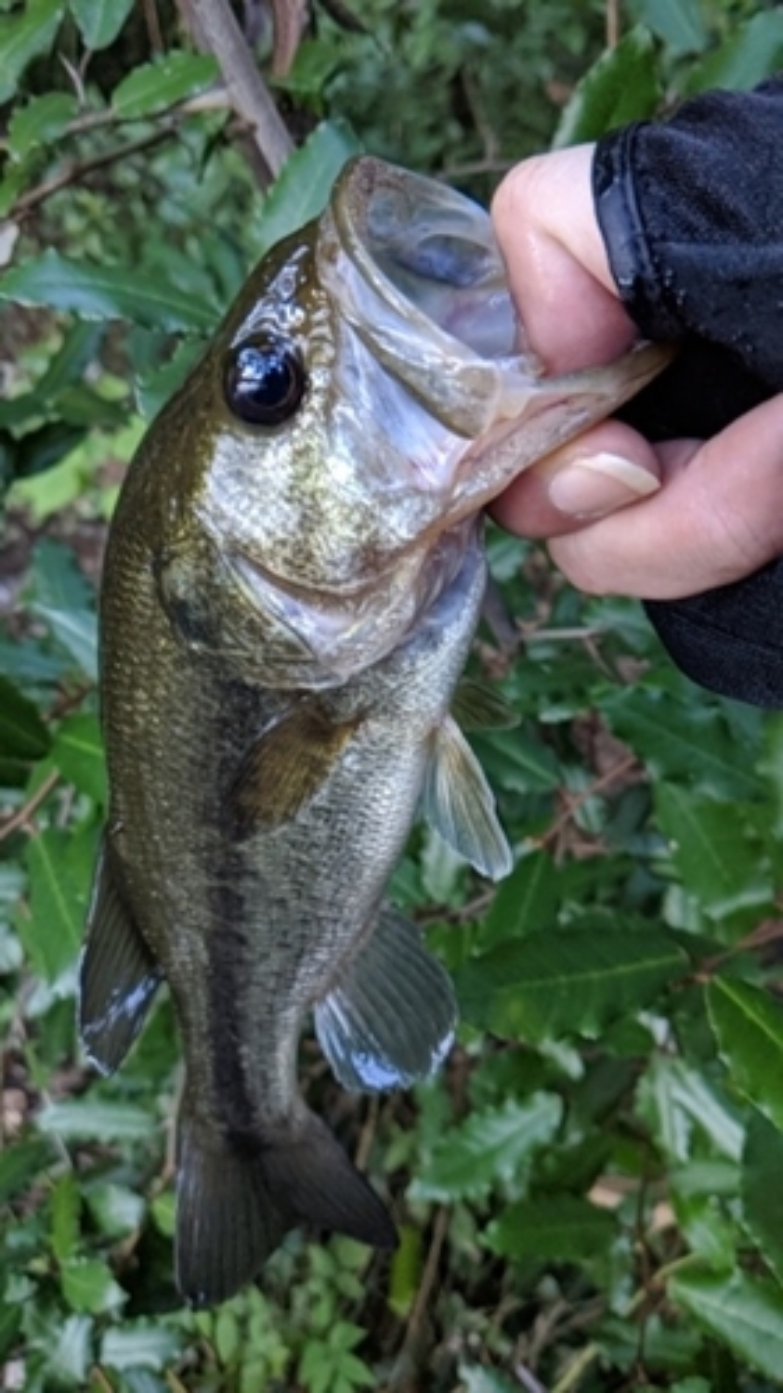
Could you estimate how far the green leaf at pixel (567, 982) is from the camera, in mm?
About 411 millimetres from the camera.
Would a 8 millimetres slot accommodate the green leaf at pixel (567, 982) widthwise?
Nope
